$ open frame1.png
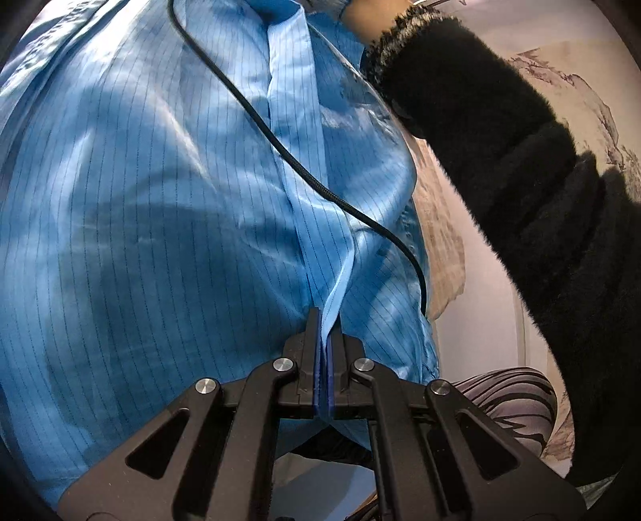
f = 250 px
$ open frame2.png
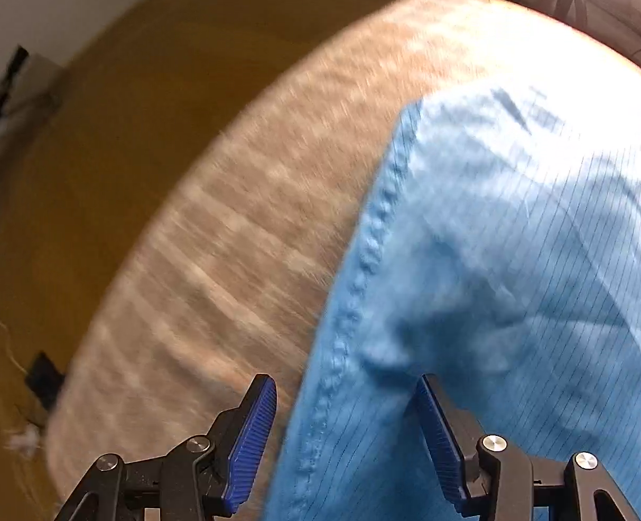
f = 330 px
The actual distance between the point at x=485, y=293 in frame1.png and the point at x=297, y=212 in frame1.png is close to 117 cm.
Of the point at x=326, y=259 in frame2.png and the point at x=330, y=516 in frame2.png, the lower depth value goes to the point at x=330, y=516 in frame2.png.
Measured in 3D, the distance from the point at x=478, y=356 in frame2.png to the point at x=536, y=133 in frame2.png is 14 cm.
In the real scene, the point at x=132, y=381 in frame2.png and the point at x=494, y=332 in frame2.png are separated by 19 cm, point to point.
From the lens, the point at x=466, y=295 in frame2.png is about 13 cm away.
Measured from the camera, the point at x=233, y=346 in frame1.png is 9 cm away.
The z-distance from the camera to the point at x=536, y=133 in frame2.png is 15 cm.
